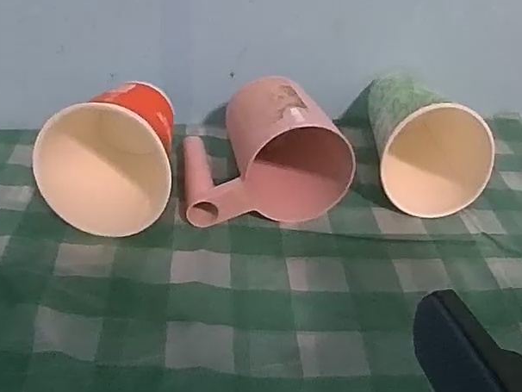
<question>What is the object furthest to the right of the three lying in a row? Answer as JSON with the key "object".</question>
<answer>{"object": "paper cup"}</answer>
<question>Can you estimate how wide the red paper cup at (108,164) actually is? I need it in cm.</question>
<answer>8.8</answer>
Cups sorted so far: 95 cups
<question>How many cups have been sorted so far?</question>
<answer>95 cups</answer>
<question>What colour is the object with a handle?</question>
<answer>Pink</answer>
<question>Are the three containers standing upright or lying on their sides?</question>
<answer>Lying on their sides</answer>
